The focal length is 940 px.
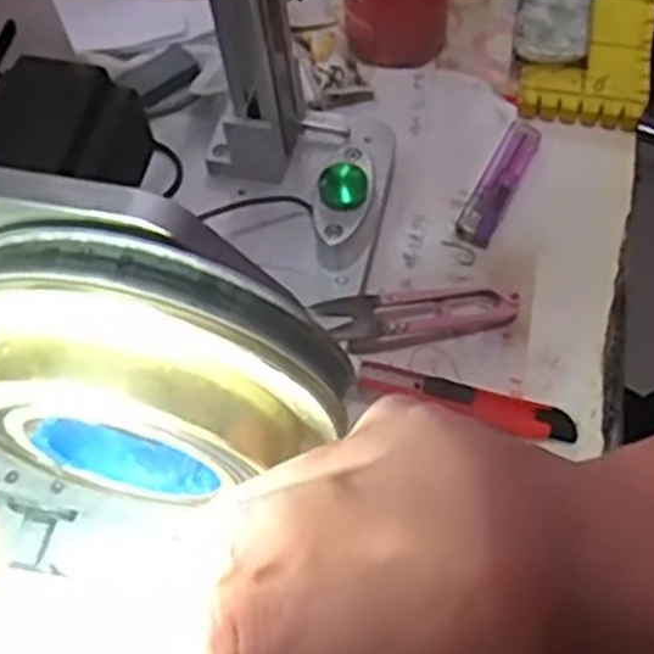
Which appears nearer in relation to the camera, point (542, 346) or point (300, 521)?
point (300, 521)

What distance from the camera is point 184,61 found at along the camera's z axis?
517 mm

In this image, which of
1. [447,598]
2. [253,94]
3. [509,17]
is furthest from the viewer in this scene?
[509,17]

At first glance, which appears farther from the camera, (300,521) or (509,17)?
(509,17)

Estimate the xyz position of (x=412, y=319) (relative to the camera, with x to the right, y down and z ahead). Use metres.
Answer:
(0.042, -0.004, 0.449)

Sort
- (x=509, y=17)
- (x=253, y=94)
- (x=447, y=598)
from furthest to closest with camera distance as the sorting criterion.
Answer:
(x=509, y=17)
(x=253, y=94)
(x=447, y=598)

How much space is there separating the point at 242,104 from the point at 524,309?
0.167 meters

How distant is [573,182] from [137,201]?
313mm

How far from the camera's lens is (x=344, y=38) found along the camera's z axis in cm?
54.1

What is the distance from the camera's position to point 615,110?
0.505 meters

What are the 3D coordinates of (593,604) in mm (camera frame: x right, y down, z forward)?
(62, 64, 212)

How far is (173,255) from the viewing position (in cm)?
24.6

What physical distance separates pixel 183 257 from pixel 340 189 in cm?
21.2

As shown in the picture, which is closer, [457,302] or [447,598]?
[447,598]

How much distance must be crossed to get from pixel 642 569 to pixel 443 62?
371 millimetres

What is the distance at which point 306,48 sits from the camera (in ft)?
1.752

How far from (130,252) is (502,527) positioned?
0.117m

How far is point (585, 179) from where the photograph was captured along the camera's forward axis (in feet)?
1.637

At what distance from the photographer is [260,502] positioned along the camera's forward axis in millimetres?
209

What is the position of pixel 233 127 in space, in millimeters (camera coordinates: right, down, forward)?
(-44, -96, 456)

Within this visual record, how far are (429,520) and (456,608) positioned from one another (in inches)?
0.76

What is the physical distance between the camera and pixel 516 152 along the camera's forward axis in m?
0.501

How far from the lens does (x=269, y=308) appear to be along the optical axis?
0.254m
